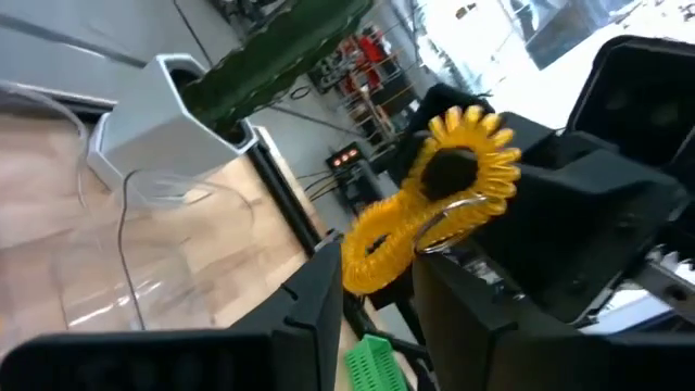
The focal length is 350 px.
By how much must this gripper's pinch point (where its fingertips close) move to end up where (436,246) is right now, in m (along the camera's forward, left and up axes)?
(-0.007, -0.015, 0.005)

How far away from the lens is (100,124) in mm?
401

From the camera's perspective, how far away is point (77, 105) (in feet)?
1.29

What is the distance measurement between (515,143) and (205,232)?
449mm

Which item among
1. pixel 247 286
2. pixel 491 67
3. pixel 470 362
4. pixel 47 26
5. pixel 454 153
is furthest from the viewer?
pixel 491 67

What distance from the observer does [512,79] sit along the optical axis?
12.497 ft

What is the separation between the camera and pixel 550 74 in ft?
11.73

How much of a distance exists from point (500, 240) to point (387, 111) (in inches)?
167.46

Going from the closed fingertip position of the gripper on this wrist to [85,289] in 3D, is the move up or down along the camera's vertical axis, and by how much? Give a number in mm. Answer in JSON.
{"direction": "down", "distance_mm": 62}

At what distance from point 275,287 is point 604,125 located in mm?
503

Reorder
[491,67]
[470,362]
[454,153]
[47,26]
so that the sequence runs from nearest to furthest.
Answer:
[470,362] < [454,153] < [47,26] < [491,67]

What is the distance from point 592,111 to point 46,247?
40.7cm

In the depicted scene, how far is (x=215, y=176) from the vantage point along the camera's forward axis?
587mm

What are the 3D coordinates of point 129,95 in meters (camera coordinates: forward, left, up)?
(0.379, 0.240, 0.113)

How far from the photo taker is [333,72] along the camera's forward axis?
4.26 metres

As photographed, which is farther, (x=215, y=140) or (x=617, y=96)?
(x=215, y=140)

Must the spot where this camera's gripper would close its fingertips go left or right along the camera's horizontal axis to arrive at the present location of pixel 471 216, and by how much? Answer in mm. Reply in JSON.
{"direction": "right", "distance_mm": 24}

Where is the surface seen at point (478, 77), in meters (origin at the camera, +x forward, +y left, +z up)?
(3.953, -1.444, 1.366)

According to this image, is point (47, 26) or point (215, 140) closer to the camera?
point (215, 140)

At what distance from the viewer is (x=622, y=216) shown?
112mm

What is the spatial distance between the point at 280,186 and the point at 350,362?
0.38 metres

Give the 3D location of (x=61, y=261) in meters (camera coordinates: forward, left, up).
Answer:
(0.304, 0.253, -0.055)

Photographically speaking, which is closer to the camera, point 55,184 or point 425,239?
point 425,239

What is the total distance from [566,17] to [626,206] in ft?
14.10

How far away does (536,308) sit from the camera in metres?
0.07

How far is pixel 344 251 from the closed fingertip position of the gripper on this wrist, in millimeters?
12

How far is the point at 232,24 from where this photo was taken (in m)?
3.90
